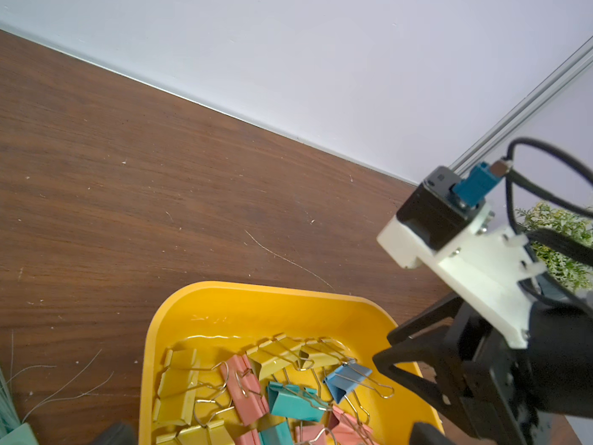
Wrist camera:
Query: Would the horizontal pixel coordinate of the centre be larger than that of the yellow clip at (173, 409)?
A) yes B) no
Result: A) yes
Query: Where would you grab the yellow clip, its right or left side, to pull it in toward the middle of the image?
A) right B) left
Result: A) right
